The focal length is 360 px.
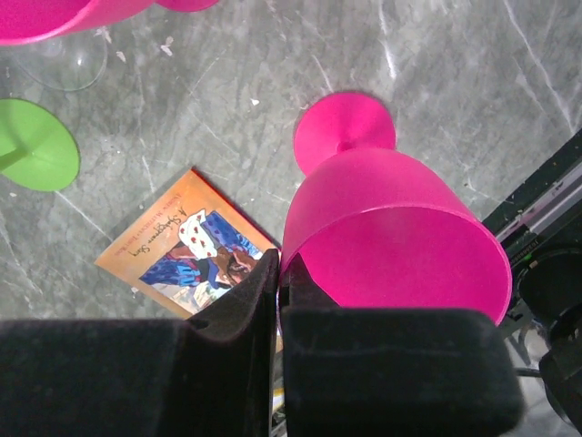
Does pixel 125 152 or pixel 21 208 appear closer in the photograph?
pixel 125 152

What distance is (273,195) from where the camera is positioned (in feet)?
0.963

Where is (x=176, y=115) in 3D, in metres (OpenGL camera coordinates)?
(-0.089, 0.074, -0.262)

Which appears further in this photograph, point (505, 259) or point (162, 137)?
point (162, 137)

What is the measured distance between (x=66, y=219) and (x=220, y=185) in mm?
144

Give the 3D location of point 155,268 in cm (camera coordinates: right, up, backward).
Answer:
(-12.9, -4.7, -32.2)

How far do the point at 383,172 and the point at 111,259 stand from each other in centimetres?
27.5

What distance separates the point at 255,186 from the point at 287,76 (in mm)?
89

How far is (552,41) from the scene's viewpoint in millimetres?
232

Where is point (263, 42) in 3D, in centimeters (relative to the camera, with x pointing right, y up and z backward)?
(-2.3, 11.5, -23.6)

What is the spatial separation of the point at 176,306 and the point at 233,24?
0.254m

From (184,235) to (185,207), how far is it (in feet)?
0.092

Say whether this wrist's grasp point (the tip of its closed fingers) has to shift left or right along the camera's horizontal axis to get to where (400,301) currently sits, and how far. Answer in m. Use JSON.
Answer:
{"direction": "right", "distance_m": 0.050}

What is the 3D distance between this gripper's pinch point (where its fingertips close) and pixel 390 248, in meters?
0.057

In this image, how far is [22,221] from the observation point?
0.312 m

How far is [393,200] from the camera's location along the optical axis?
0.108m

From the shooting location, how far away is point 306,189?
14.6 cm

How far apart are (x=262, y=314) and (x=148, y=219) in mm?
245

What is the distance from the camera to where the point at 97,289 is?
35.1 centimetres

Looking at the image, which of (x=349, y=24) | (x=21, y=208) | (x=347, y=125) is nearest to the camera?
(x=349, y=24)

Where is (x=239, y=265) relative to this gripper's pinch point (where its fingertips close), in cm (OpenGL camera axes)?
(-4.9, -2.8, -17.4)

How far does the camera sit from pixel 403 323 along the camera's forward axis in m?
0.034

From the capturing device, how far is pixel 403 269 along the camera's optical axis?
16.9 cm

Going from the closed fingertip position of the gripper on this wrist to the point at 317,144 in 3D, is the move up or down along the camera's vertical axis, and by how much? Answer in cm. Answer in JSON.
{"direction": "up", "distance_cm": 6.9}

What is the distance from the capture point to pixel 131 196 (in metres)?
0.297

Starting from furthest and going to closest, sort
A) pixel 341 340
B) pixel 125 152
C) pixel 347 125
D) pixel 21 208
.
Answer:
pixel 21 208
pixel 125 152
pixel 347 125
pixel 341 340

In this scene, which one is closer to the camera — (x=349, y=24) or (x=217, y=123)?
(x=349, y=24)
